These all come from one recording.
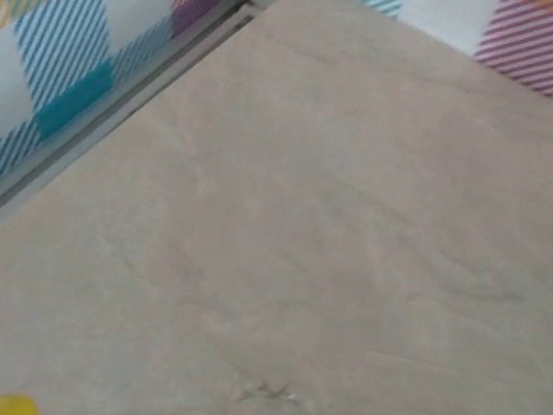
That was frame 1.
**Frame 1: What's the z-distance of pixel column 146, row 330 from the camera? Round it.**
about 15 inches

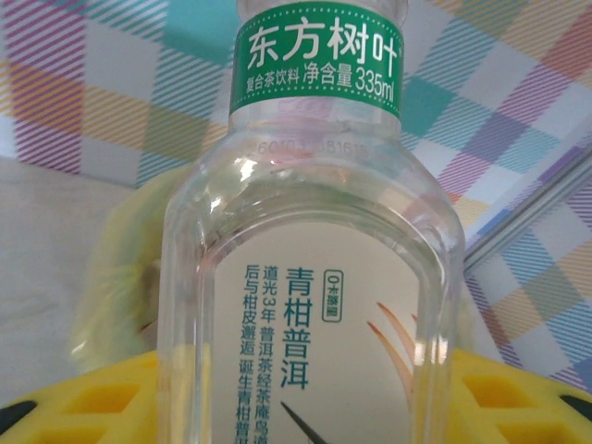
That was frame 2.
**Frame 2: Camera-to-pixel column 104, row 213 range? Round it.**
about 22 inches

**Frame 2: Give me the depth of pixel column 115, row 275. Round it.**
about 8 inches

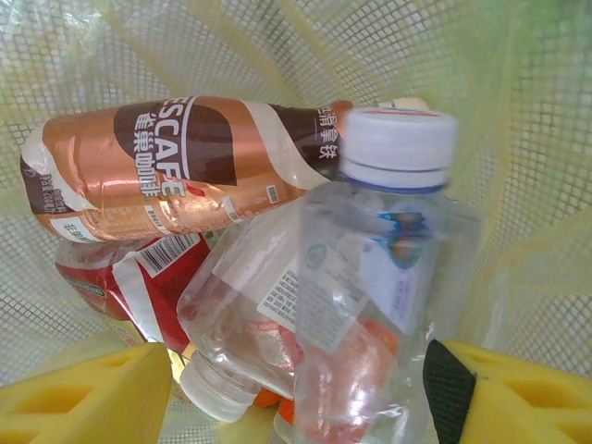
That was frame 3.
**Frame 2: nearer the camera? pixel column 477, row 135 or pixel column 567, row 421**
pixel column 567, row 421

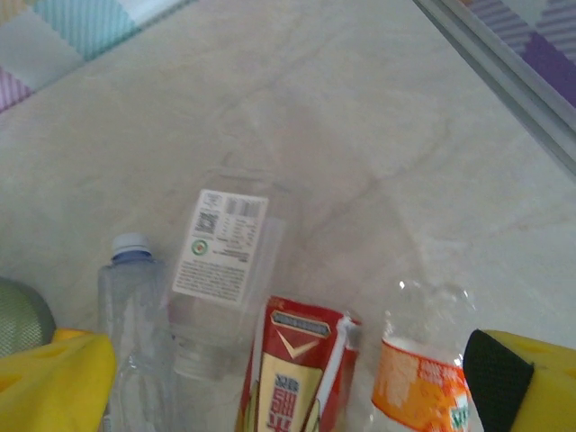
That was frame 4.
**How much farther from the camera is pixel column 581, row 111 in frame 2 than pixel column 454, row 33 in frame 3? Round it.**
21 inches

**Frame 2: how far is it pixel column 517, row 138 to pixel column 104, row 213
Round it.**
about 29 inches

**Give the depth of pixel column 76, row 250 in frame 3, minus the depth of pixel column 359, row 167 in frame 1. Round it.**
-11 inches

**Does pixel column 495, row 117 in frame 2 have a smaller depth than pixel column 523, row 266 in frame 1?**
no

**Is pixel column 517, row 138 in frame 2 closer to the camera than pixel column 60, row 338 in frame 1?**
no

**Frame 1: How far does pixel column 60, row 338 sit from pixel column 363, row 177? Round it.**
about 10 inches

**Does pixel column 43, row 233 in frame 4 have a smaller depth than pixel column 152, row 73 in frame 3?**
no

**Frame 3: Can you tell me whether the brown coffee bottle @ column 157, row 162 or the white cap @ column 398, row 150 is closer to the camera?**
the white cap

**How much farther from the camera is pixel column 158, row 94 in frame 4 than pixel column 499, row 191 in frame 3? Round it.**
11 inches

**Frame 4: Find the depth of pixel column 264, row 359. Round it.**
about 9 inches

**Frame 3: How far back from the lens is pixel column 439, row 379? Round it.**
about 3 inches

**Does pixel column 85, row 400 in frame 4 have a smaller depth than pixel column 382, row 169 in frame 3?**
yes

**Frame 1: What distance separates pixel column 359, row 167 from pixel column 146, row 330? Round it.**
about 8 inches

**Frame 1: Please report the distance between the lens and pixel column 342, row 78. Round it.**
about 21 inches

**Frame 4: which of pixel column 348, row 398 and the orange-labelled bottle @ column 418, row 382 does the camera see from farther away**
pixel column 348, row 398

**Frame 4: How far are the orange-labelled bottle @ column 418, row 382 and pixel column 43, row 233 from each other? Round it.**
about 16 inches

